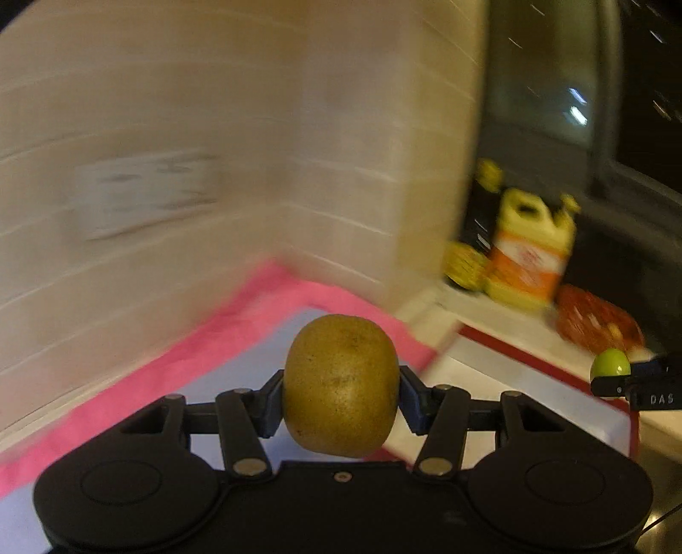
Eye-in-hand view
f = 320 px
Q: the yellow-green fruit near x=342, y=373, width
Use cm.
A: ~4.8cm
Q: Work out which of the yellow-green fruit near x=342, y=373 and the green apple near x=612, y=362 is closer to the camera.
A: the yellow-green fruit
